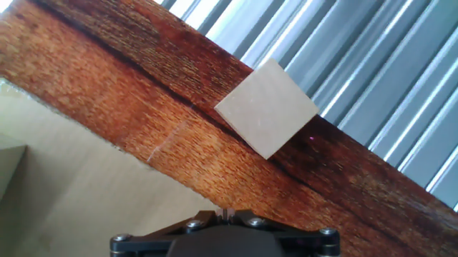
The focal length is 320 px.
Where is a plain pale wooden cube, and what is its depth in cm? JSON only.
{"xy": [266, 109], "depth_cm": 26.6}
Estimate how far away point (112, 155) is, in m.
0.304
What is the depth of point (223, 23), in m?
0.315
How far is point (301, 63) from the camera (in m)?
0.332
